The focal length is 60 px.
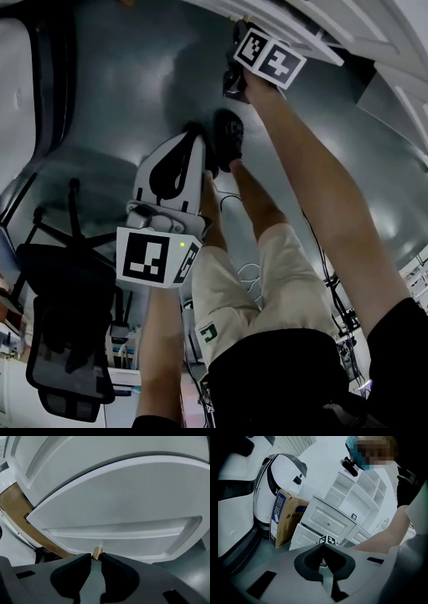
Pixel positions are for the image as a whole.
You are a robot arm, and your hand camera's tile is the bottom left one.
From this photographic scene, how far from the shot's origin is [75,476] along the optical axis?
2.79 inches

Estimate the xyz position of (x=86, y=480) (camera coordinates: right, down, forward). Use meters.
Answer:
(-0.020, -0.046, 0.066)

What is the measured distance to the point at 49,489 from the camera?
3.40 inches

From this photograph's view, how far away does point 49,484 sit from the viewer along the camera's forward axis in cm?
8.0

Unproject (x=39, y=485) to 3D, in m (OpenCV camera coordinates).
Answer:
(-0.126, -0.070, 0.082)

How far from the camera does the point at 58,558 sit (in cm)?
51.7

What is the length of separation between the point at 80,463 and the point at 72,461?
13 millimetres

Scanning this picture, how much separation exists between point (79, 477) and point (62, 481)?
1.27 inches

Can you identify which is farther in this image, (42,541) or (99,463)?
(42,541)

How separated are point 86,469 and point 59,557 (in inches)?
30.22

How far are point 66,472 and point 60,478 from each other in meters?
0.015

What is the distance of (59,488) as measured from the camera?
86mm

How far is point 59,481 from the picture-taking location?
76 mm

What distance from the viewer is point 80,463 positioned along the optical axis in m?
0.060

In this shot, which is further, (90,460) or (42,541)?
(42,541)

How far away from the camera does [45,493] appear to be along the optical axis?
9.6 centimetres
